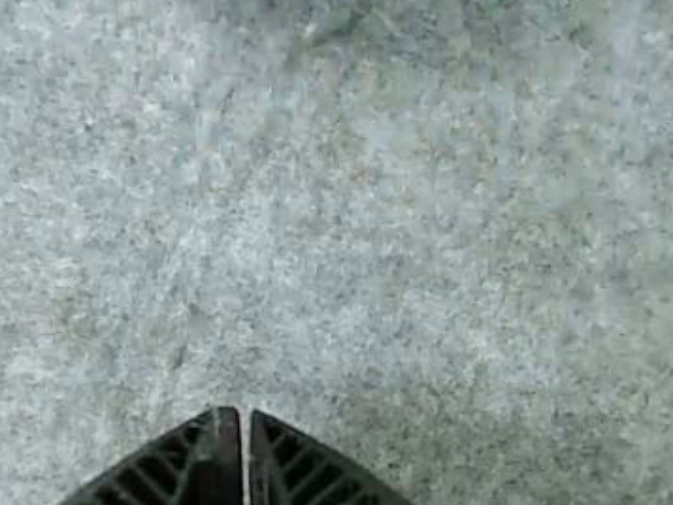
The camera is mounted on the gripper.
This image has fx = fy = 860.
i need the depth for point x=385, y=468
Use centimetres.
13.8 centimetres
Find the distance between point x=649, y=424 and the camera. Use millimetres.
135 millimetres
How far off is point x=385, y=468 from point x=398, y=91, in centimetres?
6.4 centimetres
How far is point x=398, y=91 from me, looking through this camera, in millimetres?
152 millimetres
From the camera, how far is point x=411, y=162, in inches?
5.8 inches
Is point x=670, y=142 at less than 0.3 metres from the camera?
yes
